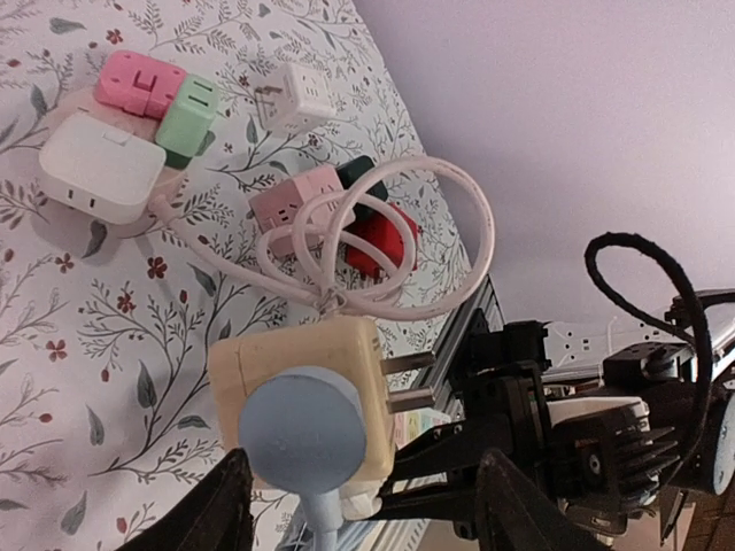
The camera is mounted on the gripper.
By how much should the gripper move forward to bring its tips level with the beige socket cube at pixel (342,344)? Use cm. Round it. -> I'd say 4 cm.
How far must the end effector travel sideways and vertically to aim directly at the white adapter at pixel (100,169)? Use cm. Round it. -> I'd say 14 cm left and 6 cm up.
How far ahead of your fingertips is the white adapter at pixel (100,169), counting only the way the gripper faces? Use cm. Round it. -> 11 cm or so.
